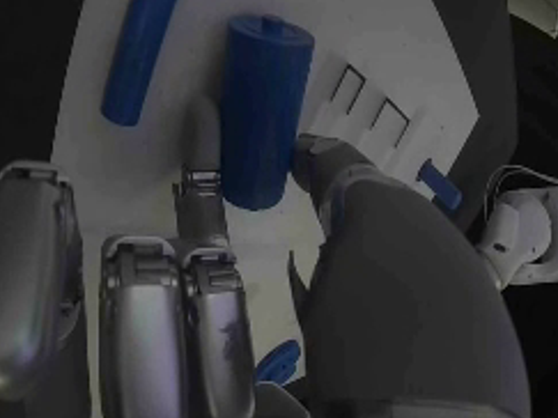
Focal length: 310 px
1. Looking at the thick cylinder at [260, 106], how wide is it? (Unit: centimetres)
3.0 centimetres
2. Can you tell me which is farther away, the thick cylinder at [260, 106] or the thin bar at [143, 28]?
The thick cylinder
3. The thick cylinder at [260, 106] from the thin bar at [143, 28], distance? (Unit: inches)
1.8 inches
